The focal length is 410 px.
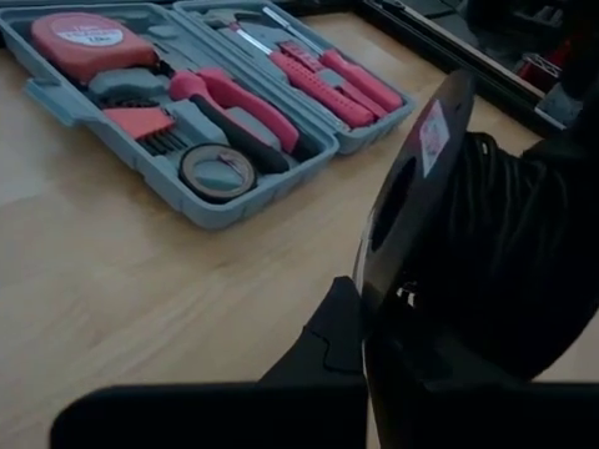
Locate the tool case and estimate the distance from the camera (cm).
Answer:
(192, 92), 28.0 cm

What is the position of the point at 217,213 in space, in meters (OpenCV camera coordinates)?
(-0.042, -0.006, 0.215)

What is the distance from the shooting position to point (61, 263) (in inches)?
7.63

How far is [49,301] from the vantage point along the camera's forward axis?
0.591 feet

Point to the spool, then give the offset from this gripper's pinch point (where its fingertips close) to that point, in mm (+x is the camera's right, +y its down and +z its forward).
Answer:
[492,263], offset (31, -10, -11)

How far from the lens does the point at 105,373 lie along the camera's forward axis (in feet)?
0.55

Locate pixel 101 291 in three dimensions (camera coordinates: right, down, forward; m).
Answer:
(-0.091, 0.031, 0.191)

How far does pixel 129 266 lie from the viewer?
0.20m

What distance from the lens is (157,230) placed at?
8.79 inches

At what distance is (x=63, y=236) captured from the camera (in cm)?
20.4

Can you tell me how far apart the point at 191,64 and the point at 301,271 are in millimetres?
183

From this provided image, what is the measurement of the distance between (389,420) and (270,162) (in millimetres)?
200

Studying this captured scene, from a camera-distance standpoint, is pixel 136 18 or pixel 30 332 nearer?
pixel 30 332

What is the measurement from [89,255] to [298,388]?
19.4 centimetres

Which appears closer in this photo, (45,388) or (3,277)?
(45,388)

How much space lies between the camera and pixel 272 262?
0.23 metres

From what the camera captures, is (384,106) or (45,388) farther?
(384,106)

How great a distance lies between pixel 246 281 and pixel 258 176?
0.07 metres

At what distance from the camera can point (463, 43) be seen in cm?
60.0
